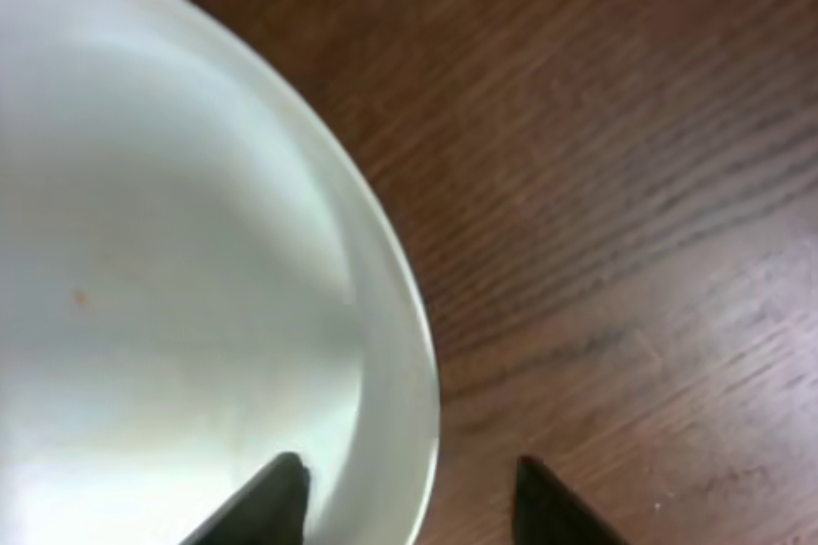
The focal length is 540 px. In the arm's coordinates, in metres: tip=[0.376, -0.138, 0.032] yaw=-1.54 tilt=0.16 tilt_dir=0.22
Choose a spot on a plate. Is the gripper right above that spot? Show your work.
Plate: pixel (151, 326)
Spot straight below the gripper: (409, 392)
Gap right in the image ≈ -0.064 m
Gap up in the image ≈ 0.013 m
Image right, in the arm's axes = (cos(yaw), sin(yaw)) = (cos(-1.54), sin(-1.54)) = (0.031, -1.000)
Image up, in the arm's axes = (-sin(yaw), cos(yaw)) = (1.000, 0.031)
Move = gap right × image right + gap up × image up = -0.064 × (0.031, -1.000) + 0.013 × (1.000, 0.031) = (0.011, 0.064) m
New position = tip + move = (0.376, -0.138) + (0.011, 0.064) = (0.387, -0.074) m
Distance to move = √(0.011² + 0.064²) = 0.065 m
Lined up (within 0.02 m)? 0.065 ≥ 0.02, so no
